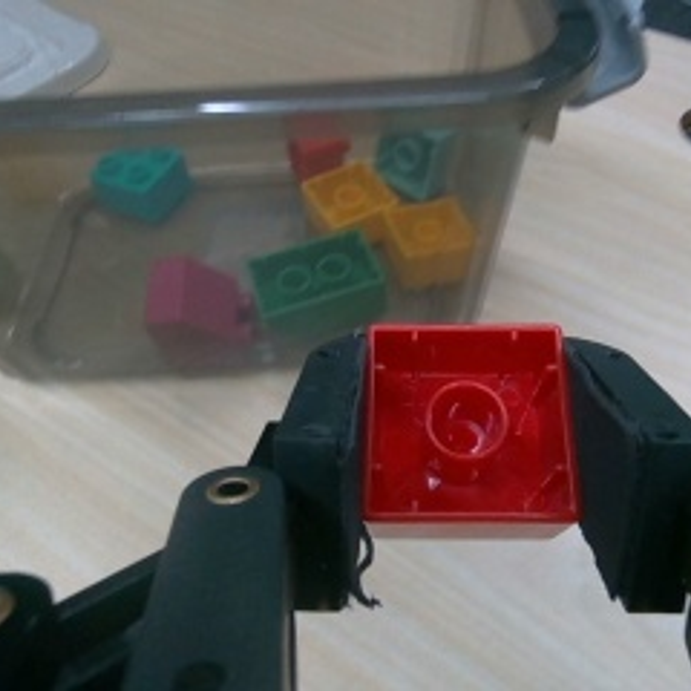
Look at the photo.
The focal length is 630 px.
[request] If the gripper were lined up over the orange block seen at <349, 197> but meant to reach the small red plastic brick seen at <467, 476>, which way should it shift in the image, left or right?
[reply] Right.
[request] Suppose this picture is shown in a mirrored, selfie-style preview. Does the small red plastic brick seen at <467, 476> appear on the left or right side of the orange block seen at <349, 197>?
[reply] Left.
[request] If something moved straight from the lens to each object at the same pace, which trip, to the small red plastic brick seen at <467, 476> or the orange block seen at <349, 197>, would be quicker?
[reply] The small red plastic brick.
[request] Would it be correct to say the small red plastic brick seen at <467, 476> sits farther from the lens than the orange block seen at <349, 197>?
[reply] No.
